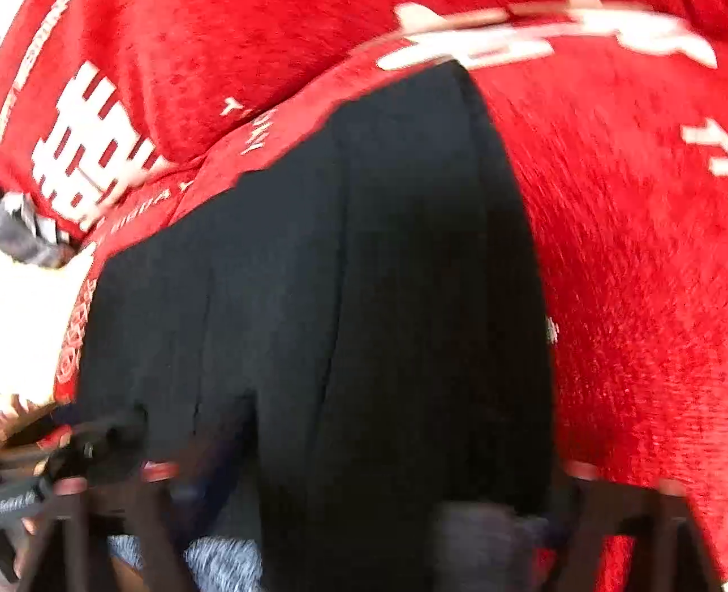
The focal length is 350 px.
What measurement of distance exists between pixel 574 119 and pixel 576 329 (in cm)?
13.4

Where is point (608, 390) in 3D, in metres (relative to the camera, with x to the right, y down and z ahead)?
(0.089, 0.034, 0.101)

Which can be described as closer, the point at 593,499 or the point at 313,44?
the point at 593,499

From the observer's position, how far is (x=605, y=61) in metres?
0.180

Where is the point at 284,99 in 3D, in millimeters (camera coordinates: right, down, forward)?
(-103, -255, 391)

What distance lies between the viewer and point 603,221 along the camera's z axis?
12.7 centimetres

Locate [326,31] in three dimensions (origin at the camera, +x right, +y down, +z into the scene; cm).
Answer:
(-4.2, -28.9, 29.9)

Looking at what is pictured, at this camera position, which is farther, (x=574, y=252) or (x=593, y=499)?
(x=574, y=252)

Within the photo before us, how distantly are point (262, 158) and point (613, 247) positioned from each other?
0.300 meters

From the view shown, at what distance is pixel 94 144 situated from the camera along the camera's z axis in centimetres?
43.6

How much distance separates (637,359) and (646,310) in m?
0.020

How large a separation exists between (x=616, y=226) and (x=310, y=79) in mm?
379

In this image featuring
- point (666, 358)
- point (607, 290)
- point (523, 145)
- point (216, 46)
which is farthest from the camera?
point (216, 46)

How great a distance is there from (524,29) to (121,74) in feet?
1.813

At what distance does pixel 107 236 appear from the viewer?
508 mm

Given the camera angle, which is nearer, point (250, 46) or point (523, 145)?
point (523, 145)

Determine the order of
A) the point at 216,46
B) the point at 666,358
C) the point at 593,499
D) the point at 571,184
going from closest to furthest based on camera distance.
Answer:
1. the point at 593,499
2. the point at 666,358
3. the point at 571,184
4. the point at 216,46

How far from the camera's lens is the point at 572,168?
0.146 meters

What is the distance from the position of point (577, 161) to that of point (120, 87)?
0.602 m

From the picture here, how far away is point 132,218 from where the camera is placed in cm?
48.7

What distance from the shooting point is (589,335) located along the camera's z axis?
11.2cm

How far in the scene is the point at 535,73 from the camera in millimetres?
201

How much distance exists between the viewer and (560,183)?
0.477ft
